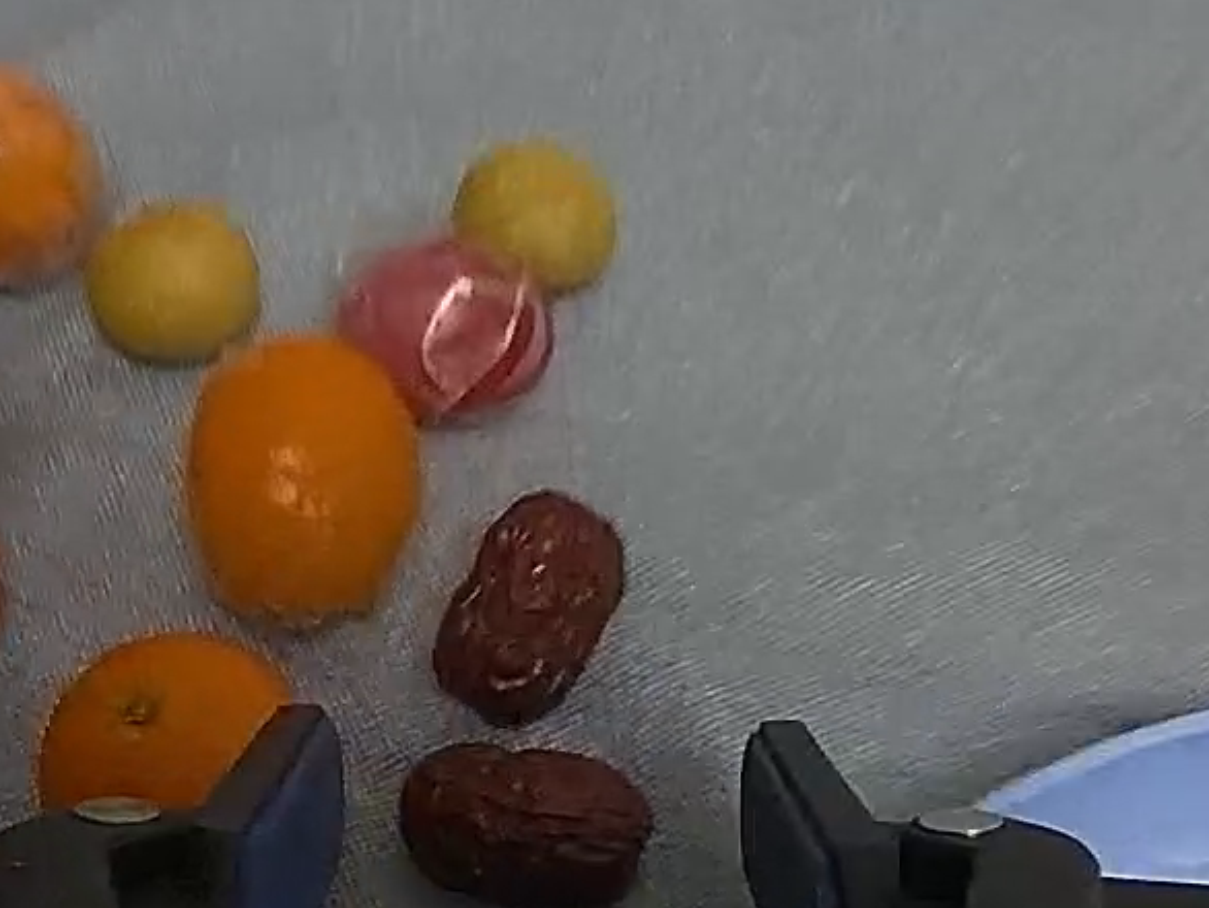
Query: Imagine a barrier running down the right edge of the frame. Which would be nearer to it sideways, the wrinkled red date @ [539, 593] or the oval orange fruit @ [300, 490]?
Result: the wrinkled red date
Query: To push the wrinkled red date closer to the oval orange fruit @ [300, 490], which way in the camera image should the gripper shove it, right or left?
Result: left
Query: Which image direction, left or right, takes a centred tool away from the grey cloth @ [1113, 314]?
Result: left
